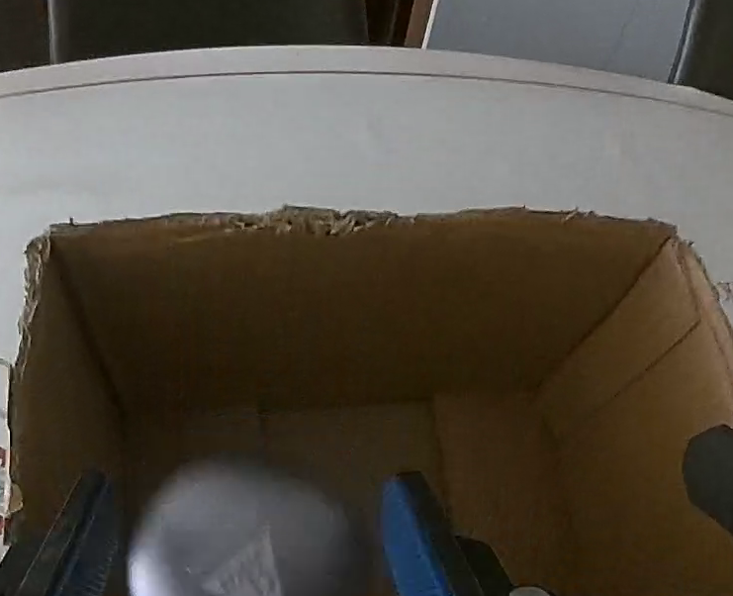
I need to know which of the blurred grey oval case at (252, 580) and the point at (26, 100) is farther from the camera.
The point at (26, 100).

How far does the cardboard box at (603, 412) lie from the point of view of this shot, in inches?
About 11 inches.

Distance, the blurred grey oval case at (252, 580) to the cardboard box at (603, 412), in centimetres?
About 22 centimetres.

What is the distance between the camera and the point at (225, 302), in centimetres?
About 20 centimetres.

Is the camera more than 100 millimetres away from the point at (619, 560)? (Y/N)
Y.

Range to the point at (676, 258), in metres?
About 0.21 metres.

